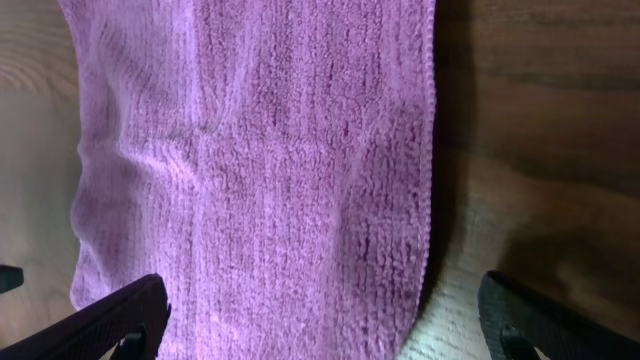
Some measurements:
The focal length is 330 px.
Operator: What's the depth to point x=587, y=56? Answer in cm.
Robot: 9.0 centimeters.
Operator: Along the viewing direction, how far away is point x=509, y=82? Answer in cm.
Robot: 10.0 centimeters.
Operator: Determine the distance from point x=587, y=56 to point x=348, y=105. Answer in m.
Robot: 0.075 meters.
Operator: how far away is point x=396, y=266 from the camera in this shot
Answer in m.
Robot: 0.109 meters.
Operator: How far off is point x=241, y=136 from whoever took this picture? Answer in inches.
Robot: 6.4 inches.
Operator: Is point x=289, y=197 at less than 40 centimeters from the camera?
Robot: Yes.
